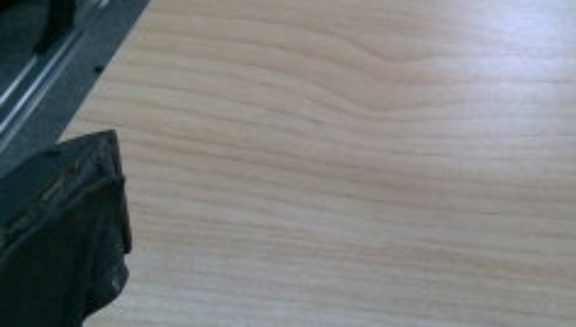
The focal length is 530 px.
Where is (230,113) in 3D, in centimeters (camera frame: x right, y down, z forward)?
(-1.7, -1.5, 16.1)

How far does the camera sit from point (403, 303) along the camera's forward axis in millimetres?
122

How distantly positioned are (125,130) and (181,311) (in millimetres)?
60

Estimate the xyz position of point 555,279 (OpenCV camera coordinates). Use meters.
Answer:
(0.065, 0.028, 0.125)

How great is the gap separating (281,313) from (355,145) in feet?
0.179

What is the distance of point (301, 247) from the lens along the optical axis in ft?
0.432

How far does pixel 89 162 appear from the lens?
82 millimetres

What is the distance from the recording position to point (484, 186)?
0.143m

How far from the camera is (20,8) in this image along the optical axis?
1231mm

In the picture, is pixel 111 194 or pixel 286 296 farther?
pixel 286 296

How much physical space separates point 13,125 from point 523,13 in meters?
1.020

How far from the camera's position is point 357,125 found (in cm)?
15.8

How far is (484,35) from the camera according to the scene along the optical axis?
18.7 cm

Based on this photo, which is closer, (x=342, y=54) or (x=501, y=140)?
(x=501, y=140)

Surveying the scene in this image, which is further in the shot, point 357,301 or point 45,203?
point 357,301

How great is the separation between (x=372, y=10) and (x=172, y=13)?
0.242 feet

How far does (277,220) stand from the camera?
0.137 meters

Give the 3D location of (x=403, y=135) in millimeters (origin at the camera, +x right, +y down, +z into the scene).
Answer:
(35, -8, 155)

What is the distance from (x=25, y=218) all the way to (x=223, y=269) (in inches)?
2.58

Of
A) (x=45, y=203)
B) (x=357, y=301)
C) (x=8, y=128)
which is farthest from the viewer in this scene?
(x=8, y=128)

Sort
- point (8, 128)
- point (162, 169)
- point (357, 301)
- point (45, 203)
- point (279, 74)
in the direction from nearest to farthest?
point (45, 203), point (357, 301), point (162, 169), point (279, 74), point (8, 128)

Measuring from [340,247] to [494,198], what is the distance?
0.045m

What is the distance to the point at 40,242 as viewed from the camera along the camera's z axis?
0.069 metres
